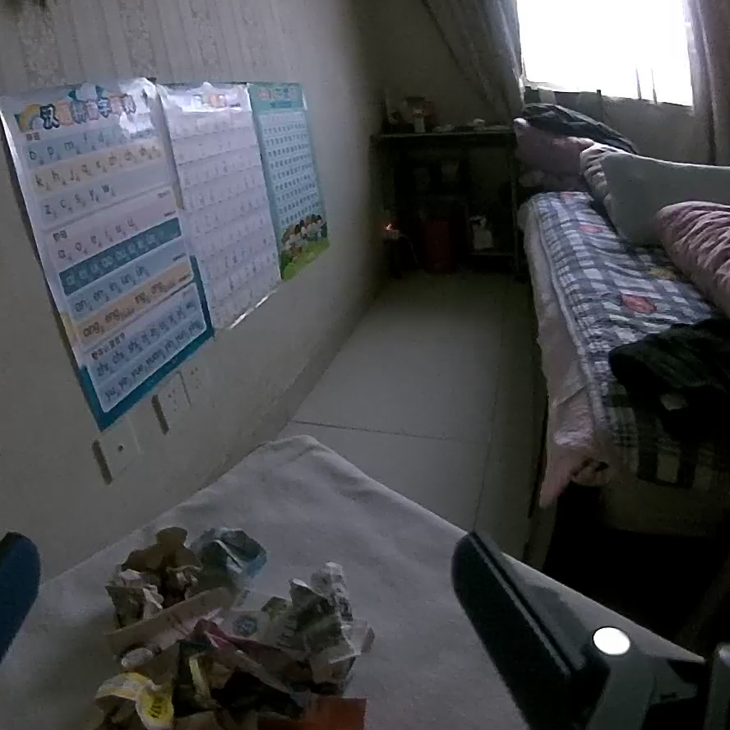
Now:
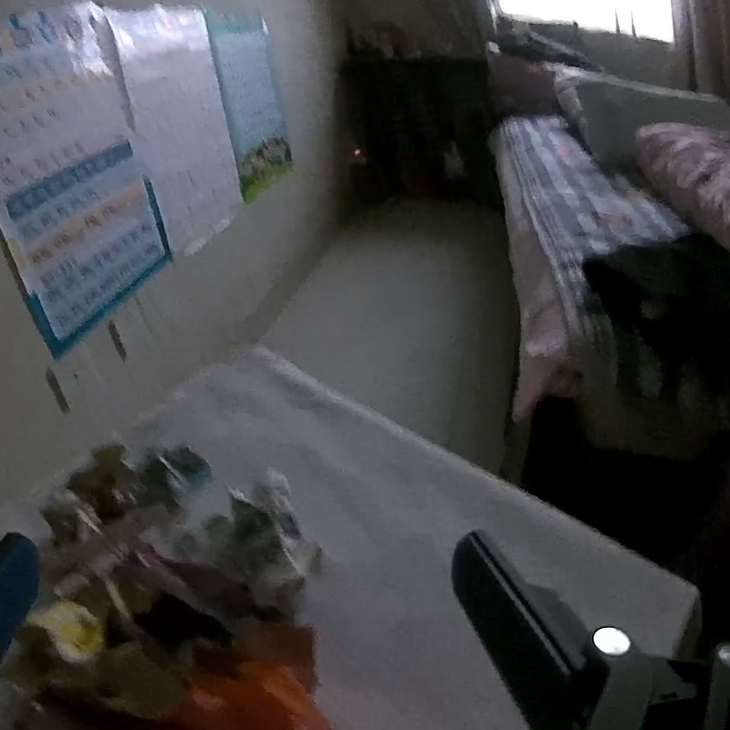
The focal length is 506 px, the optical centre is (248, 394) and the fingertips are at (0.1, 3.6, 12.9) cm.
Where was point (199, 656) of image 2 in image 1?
[262, 724]
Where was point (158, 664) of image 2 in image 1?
out of view
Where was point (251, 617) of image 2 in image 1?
[309, 691]
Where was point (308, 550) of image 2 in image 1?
[361, 632]
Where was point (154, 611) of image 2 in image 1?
[228, 686]
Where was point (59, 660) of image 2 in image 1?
[138, 728]
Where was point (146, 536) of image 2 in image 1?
[212, 617]
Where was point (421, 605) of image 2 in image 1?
[456, 676]
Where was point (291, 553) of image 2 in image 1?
[348, 635]
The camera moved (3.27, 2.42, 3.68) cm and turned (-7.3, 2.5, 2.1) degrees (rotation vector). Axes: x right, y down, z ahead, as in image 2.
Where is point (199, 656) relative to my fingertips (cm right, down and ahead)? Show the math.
Match in image 1: (262, 724)
Lens distortion: too large to triangulate
Estimated depth ~ 26.0 cm
Right of the camera ~ -2.8 cm
Down from the camera ~ 14.9 cm
From the fingertips = (right, down, depth) - fingertips = (-2.8, 14.9, 26.0) - (0.1, 3.6, 12.9) = (-2.9, 11.3, 13.1) cm
Between the fingers? no
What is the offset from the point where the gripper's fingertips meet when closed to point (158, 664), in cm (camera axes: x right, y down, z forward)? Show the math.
Match in image 1: out of view, so can't triangulate
Estimated depth ~ 24.8 cm
Right of the camera ~ -5.0 cm
Down from the camera ~ 14.9 cm
From the fingertips = (right, down, depth) - fingertips = (-5.0, 14.9, 24.8) - (0.1, 3.6, 12.9) = (-5.1, 11.3, 11.9) cm
Between the fingers? no
